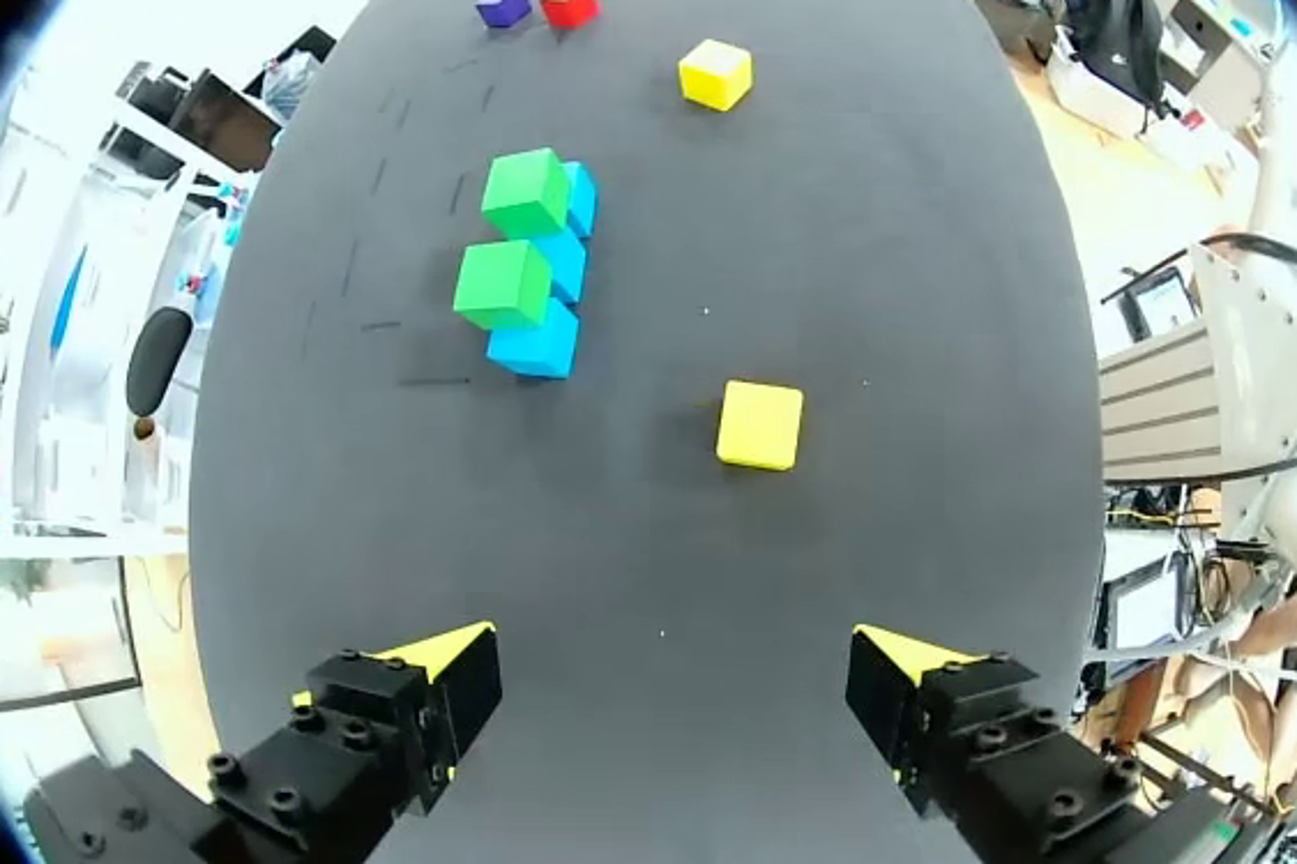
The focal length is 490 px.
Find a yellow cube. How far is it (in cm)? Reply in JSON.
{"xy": [759, 415], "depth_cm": 18.5}
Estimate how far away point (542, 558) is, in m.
0.224
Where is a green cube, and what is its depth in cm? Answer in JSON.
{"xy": [503, 284], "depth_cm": 17.4}
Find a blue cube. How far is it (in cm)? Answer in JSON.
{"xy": [540, 351], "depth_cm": 20.1}
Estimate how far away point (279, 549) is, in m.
0.249
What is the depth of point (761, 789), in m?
0.199
